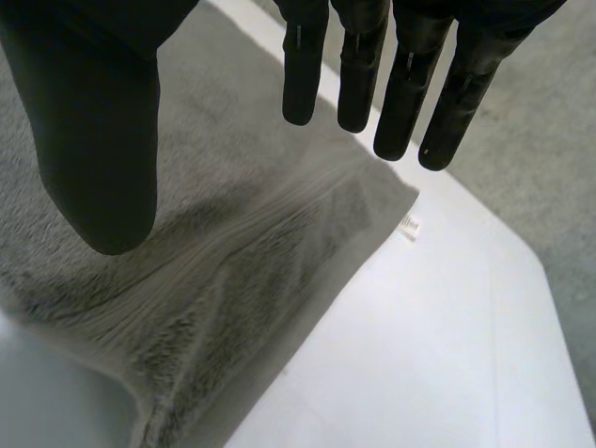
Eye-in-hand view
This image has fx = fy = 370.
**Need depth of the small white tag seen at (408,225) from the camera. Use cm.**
40.9 cm.

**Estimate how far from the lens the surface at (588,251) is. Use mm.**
606 mm.

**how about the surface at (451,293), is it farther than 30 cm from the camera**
Yes.

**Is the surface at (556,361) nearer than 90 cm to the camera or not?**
Yes.

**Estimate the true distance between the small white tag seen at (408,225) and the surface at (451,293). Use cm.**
8.9 cm.

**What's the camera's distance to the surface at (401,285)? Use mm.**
312 mm.

